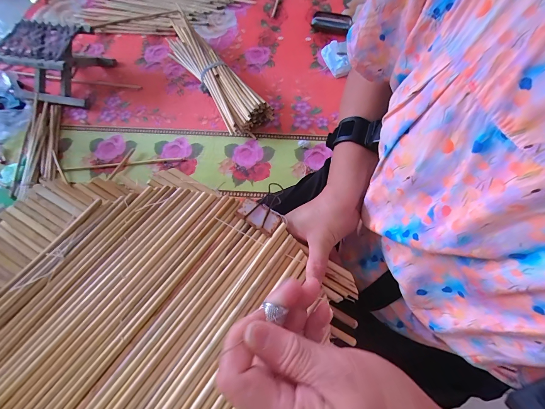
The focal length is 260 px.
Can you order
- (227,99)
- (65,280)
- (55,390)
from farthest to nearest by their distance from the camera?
(227,99) > (65,280) > (55,390)

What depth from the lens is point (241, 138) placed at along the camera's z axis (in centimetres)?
86.2

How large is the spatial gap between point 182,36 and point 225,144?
0.421 meters

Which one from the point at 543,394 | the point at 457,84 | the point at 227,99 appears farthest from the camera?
the point at 227,99

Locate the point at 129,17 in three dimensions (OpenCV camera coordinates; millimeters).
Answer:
(-552, -725, 1014)

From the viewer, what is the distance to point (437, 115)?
0.197m

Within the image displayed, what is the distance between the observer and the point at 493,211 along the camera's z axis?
0.566 feet

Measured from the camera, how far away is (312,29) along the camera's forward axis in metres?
1.032

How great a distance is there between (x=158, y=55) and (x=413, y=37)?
3.311 feet

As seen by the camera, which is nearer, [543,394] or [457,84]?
[543,394]

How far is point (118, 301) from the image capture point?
268 mm

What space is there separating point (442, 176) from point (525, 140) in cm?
5.7

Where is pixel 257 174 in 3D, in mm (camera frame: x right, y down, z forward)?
(-46, -90, 805)

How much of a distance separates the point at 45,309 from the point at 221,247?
179 mm

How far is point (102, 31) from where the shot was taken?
3.408 ft

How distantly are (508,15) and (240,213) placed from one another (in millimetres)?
265

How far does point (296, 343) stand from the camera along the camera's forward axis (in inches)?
5.80

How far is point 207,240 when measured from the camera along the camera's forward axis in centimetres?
29.8

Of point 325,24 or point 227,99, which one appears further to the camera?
point 325,24

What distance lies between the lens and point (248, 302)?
10.69 inches

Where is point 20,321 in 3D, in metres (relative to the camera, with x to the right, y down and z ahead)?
(-0.245, 0.113, 0.260)

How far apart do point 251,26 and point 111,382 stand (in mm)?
1187

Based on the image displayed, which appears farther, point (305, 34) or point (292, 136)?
point (305, 34)
